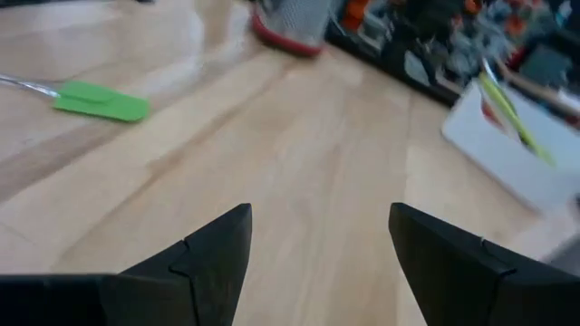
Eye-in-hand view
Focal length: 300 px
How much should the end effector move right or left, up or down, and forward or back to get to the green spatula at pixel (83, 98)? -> Left by 16.9 centimeters, up by 2.5 centimeters, forward by 13.0 centimeters.
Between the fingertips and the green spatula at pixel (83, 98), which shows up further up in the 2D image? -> The green spatula at pixel (83, 98).
